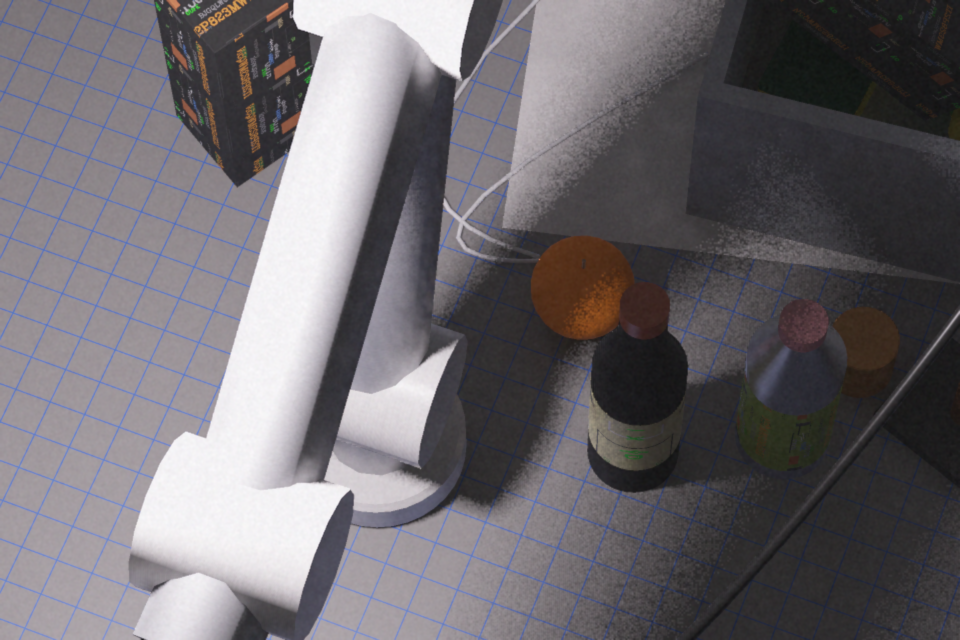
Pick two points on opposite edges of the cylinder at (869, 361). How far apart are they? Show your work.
True size ≈ 6.0 cm
Edges: (862, 307), (874, 394)
Apparent size = √((874 − 862)² + (394 − 307)²) = 88 px
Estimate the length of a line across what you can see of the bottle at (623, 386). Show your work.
True size ≈ 5.9 cm
Edges: (590, 384), (685, 390)
Apparent size = √((685 − 590)² + (390 − 384)²) = 95 px
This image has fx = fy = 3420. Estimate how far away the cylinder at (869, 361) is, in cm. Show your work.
Depth = focal length × true size ÷ apparent size = 3420 × 6.0 ÷ 88 = 233.2 cm
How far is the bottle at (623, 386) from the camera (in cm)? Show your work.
Depth = focal length × true size ÷ apparent size = 3420 × 5.9 ÷ 95 = 212.4 cm
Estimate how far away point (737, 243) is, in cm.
229.9
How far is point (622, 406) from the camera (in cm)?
210.0
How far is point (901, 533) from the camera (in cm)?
221.3
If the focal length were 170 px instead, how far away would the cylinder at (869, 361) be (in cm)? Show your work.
Depth = focal length × true size ÷ apparent size = 170 × 6.0 ÷ 88 = 11.6 cm
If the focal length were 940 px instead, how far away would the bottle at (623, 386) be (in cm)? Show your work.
Depth = focal length × true size ÷ apparent size = 940 × 5.9 ÷ 95 = 58.4 cm
